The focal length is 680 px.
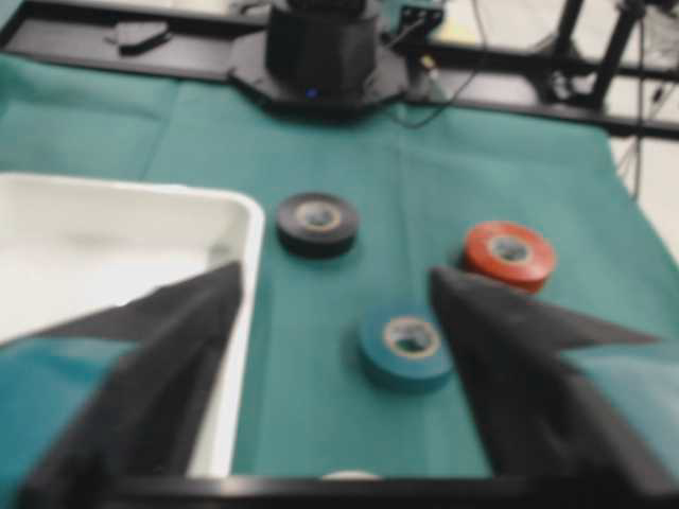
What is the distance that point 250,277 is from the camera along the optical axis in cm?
45.0

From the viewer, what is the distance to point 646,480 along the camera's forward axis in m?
0.083

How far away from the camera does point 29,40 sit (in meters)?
0.799

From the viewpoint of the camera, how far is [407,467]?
40.6 centimetres

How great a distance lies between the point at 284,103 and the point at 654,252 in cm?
39.2

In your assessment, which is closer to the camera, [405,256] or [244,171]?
[405,256]

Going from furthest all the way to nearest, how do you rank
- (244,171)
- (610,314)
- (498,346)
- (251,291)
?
(244,171) > (610,314) > (251,291) > (498,346)

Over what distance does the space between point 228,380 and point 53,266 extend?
19.9cm

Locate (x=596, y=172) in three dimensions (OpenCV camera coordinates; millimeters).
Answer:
(285, -83, 714)

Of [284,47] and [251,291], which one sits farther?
[284,47]

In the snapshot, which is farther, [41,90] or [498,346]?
[41,90]

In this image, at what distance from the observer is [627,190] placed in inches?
27.23

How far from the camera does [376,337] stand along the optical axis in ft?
1.523

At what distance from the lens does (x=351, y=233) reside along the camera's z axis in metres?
0.550

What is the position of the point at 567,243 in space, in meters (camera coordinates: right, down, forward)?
(0.215, -0.006, 0.607)

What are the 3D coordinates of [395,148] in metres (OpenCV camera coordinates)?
(0.070, -0.105, 0.701)

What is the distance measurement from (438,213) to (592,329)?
1.696ft

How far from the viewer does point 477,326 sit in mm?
141

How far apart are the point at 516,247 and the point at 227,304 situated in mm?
450

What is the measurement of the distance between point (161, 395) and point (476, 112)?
0.706m

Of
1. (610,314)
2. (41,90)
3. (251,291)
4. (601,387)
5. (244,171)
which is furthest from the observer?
(41,90)

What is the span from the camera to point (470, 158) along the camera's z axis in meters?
0.704

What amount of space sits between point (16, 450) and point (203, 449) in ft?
1.003
